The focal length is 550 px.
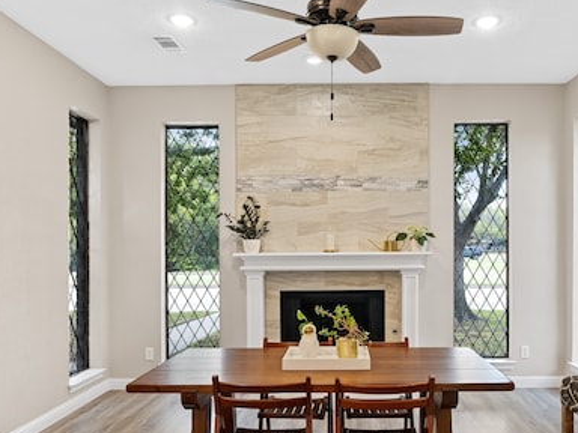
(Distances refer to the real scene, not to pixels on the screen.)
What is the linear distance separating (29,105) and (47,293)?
4.40 feet

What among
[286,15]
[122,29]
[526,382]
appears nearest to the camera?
[286,15]

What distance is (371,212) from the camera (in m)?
4.97

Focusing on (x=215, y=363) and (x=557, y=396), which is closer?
(x=215, y=363)

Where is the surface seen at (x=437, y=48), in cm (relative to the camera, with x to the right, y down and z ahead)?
(112, -125, 406)

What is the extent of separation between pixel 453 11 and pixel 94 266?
3.66 m

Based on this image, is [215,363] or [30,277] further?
[30,277]

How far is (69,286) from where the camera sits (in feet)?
15.2

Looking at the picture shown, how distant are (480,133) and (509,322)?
1804 millimetres

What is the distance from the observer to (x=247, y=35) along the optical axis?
3913 millimetres

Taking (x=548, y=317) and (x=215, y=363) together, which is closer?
(x=215, y=363)

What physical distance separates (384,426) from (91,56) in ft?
11.8

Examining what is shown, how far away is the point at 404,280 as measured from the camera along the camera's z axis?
4.78 m

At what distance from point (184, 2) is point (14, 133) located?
1440 millimetres

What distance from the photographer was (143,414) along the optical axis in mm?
4309

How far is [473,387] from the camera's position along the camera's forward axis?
7.34 ft

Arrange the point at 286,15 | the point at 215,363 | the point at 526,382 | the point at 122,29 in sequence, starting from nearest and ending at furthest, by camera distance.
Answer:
the point at 286,15, the point at 215,363, the point at 122,29, the point at 526,382

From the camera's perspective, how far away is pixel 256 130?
5111 mm

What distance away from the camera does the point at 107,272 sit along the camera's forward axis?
5139mm

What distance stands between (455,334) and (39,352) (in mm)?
3426

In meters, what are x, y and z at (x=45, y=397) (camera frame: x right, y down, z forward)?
(-1.75, 1.32, 4.08)

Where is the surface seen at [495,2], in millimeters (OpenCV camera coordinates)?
(1260, -1301, 3274)

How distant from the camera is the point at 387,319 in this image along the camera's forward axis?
16.0 feet
